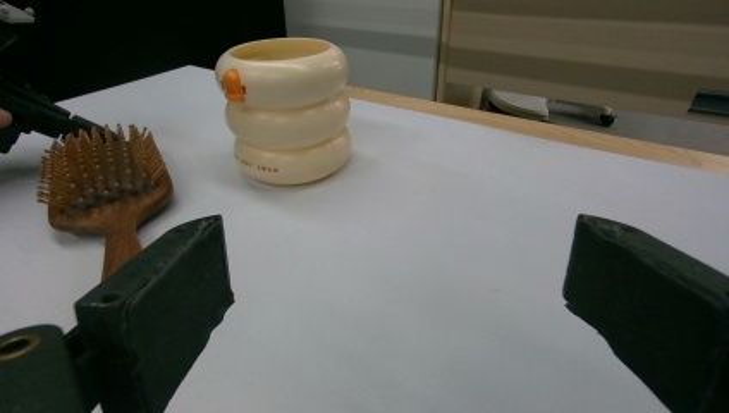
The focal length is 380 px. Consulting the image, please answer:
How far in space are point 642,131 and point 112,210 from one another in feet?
7.109

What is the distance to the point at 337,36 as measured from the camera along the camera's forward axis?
1620mm

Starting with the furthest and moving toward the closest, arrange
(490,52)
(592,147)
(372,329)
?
(490,52) > (592,147) > (372,329)

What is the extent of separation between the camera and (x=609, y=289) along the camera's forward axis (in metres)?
0.080

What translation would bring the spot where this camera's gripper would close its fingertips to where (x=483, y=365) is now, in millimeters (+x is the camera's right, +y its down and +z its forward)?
(48, 68, 62)

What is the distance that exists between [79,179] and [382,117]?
290 mm

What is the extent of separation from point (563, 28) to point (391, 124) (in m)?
1.090

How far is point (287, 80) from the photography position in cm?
26.1

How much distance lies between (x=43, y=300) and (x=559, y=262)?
30.6 centimetres

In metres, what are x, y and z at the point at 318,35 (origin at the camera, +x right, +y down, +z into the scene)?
(-0.200, -0.765, 1.669)

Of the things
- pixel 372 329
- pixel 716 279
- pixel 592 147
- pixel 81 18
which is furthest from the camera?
pixel 81 18

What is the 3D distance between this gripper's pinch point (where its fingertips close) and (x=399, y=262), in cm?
12.6

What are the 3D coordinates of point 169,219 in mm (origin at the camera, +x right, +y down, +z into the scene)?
(-144, 10, 276)

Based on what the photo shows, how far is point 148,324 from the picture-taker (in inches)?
2.43

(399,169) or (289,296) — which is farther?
(399,169)

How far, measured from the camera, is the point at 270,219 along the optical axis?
27.3 cm

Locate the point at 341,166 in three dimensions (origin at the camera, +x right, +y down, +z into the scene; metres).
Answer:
(-0.019, -0.034, 0.320)

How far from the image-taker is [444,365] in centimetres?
17.5

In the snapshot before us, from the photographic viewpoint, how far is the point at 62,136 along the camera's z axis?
1.068ft

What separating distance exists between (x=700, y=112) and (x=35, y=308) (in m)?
1.529

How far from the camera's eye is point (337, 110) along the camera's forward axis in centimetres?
29.5

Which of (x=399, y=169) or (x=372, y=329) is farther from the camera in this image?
(x=399, y=169)

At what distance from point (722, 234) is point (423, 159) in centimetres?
21.5

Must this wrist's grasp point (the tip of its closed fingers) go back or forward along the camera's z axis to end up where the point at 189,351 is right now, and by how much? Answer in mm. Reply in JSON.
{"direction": "back", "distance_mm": 39}

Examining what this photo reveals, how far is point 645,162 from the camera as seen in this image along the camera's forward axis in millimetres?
326

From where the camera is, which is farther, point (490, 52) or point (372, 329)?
point (490, 52)

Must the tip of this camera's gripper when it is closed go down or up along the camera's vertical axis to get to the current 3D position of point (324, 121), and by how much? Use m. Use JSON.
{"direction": "up", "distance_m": 0.072}
